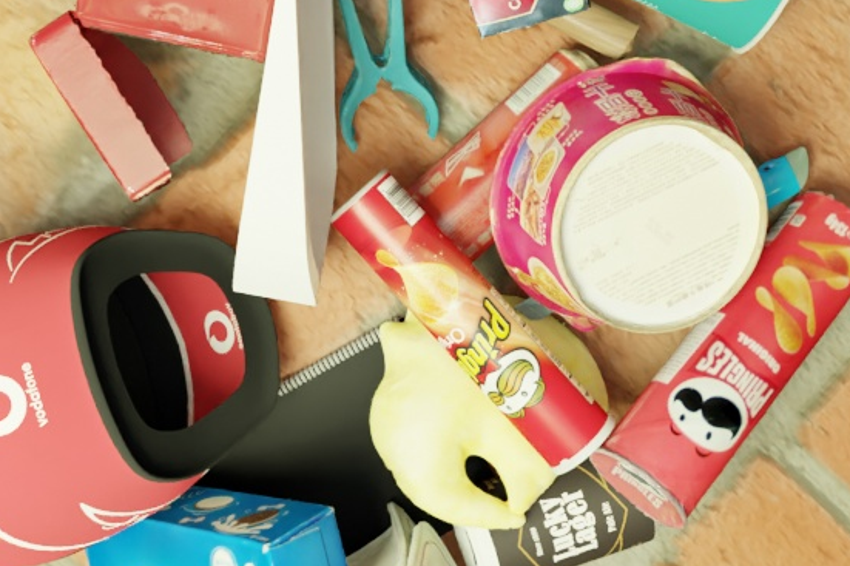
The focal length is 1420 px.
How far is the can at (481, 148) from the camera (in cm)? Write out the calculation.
Edges: (596, 63), (437, 222)
Real size parallel to the image plane ≈ 15.2 cm
Size in the image = √((596 - 437)² + (222 - 63)²) = 225 px
Distance from the camera = focal length · real size / size in the image = 1420 · 15.2 / 225 = 95.9 cm
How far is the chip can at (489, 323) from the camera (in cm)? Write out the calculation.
Edges: (355, 192), (591, 455)
Real size parallel to the image plane ≈ 22.5 cm
Size in the image = √((591 - 355)² + (455 - 192)²) = 353 px
Distance from the camera = focal length · real size / size in the image = 1420 · 22.5 / 353 = 90.5 cm
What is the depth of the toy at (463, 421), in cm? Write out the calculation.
Edges: (369, 410), (609, 410)
Real size parallel to the image plane ≈ 16.0 cm
Size in the image = 609 - 369 = 240 px
Distance from the camera = focal length · real size / size in the image = 1420 · 16.0 / 240 = 94.7 cm
